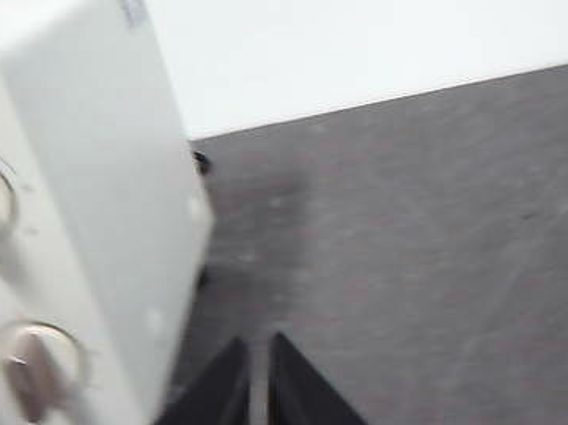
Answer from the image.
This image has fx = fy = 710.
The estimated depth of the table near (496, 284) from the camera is 40.6 centimeters.
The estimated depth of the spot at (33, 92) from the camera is 25.6 centimeters.
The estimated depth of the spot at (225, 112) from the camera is 74.1 centimeters.
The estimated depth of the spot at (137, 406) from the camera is 30.5 centimeters.
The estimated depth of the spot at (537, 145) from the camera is 55.3 centimeters.
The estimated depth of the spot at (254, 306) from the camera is 44.0 centimeters.
